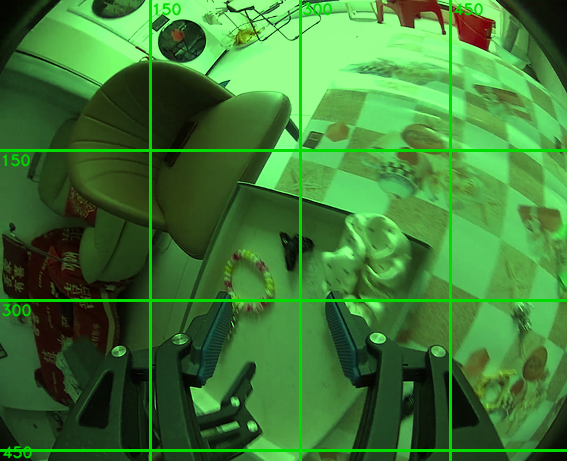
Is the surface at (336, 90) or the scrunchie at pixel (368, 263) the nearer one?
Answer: The nearer to the camera, of the surface at (336, 90) and the scrunchie at pixel (368, 263), is the scrunchie at pixel (368, 263).
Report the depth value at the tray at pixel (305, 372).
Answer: Seen from the camera, the tray at pixel (305, 372) lies at a depth of 19.5 centimeters.
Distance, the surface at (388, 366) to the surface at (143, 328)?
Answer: The direct distance between the surface at (388, 366) and the surface at (143, 328) works out to 169.9 centimeters.
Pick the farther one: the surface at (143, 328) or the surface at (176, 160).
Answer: As for the surface at (143, 328) and the surface at (176, 160), the farther away is the surface at (143, 328).
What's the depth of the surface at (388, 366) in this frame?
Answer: The depth of the surface at (388, 366) is 5.9 centimeters.
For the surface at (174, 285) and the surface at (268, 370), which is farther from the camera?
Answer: For the surface at (174, 285) versus the surface at (268, 370), the deeper object is the surface at (174, 285).
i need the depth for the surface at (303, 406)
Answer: Looking through the camera, the surface at (303, 406) is about 18.7 centimeters away.
